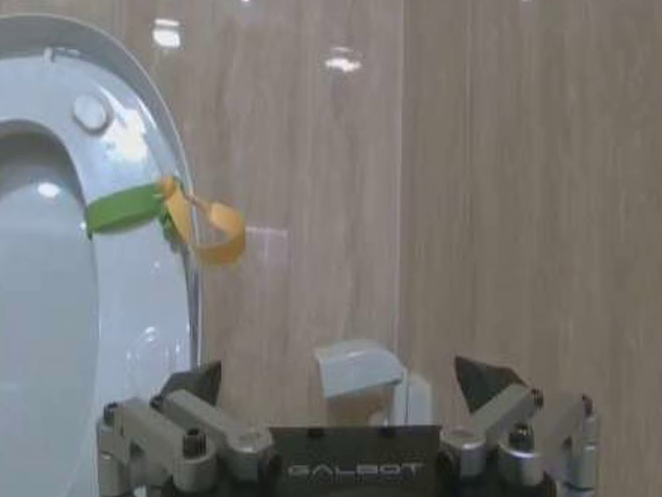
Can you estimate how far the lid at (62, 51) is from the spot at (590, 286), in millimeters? They're about 568 mm apart.
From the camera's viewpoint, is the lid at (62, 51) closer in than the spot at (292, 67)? Yep.
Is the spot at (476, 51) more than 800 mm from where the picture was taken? Nope.
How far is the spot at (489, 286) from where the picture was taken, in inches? 21.3 in, roughly.
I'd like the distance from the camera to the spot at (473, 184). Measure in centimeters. Somewhere near 58.5 cm.
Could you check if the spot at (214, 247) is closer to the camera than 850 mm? Yep.
